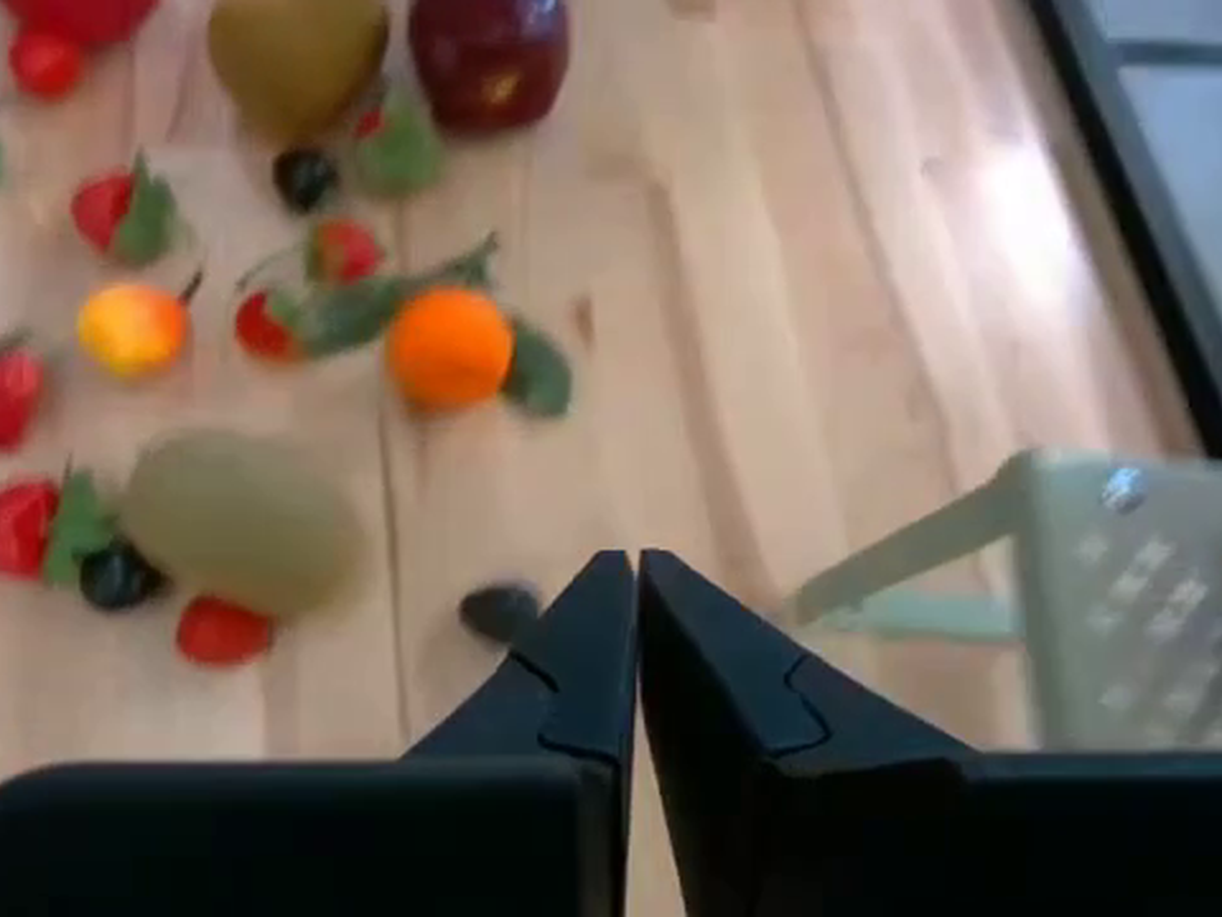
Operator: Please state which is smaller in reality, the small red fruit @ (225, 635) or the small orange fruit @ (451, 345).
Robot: small red fruit
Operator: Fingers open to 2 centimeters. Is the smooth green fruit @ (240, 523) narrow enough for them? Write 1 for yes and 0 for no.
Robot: 0
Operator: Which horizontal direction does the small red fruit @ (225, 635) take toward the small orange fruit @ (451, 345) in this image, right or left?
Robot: right
